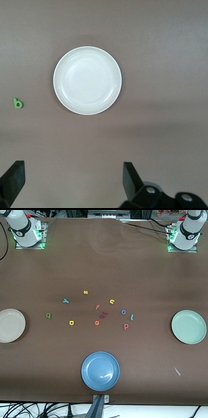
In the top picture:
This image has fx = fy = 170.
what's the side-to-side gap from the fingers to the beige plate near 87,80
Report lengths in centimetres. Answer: 1.8 cm right
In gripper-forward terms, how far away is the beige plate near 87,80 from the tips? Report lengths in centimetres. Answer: 35.4 cm
